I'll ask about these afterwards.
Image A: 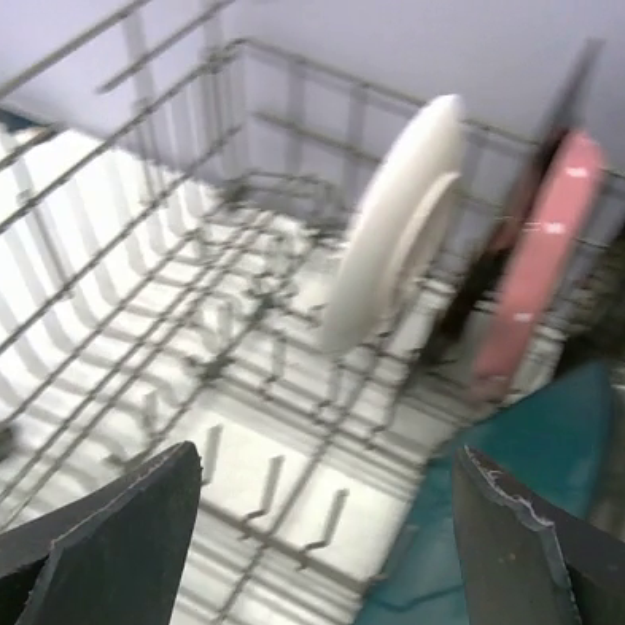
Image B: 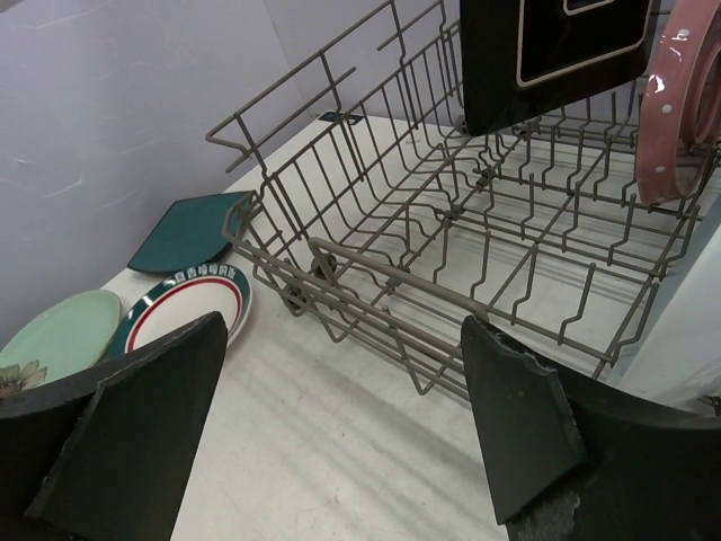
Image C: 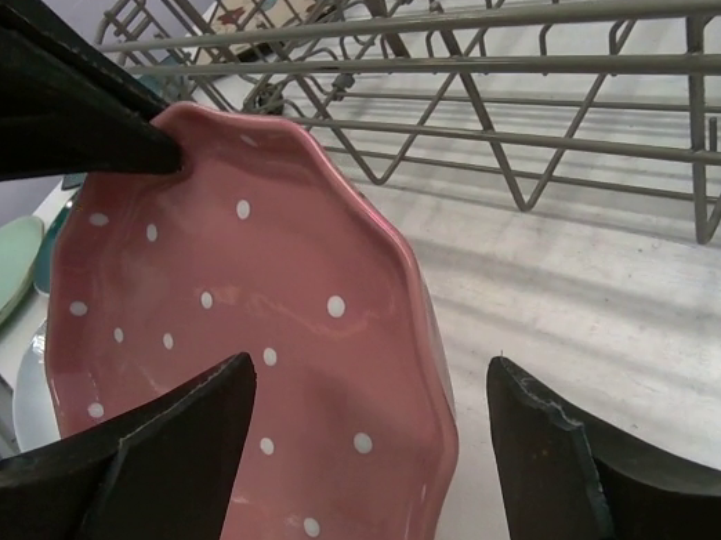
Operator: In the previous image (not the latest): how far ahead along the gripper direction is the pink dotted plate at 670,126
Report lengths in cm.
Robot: 22.0 cm
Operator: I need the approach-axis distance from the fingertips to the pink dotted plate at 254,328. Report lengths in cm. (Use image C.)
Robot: 3.0 cm
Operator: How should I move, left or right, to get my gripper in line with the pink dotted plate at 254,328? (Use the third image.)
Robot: left
